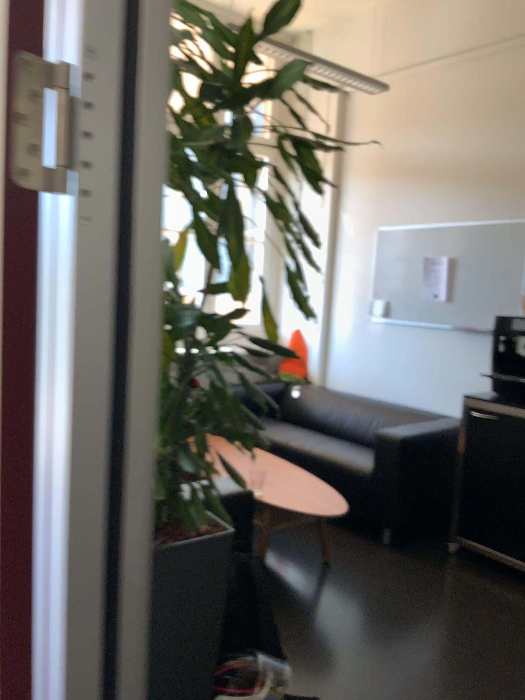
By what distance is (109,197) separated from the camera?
594 millimetres

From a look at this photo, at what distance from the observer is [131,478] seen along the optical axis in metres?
0.64

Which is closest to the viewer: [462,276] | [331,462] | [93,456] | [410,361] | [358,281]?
[93,456]

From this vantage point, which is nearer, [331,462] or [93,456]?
[93,456]

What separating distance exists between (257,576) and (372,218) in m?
3.12

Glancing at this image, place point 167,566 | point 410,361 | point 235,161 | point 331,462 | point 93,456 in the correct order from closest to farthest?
point 93,456 → point 235,161 → point 167,566 → point 331,462 → point 410,361

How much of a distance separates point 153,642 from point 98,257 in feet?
4.26

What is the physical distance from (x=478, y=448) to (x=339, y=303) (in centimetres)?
195

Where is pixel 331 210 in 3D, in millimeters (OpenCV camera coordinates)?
(537, -1097, 4727)

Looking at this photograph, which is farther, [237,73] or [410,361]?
[410,361]

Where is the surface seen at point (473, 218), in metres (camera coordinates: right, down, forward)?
(1.35, -0.83, 3.82)

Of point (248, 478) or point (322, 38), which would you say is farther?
point (322, 38)

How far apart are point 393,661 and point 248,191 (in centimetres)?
187

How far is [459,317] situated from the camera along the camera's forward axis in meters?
3.91

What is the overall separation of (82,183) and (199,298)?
3.83 feet

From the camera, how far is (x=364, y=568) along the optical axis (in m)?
3.06

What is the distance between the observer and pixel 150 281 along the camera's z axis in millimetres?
631

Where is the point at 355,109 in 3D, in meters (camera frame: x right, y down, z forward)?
(0.71, -1.83, 4.54)

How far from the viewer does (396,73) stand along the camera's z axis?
4.25m

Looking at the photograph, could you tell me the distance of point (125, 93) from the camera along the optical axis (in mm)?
594

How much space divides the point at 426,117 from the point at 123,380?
403 cm

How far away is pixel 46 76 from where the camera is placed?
0.54 m

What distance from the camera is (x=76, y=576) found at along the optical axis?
621 mm
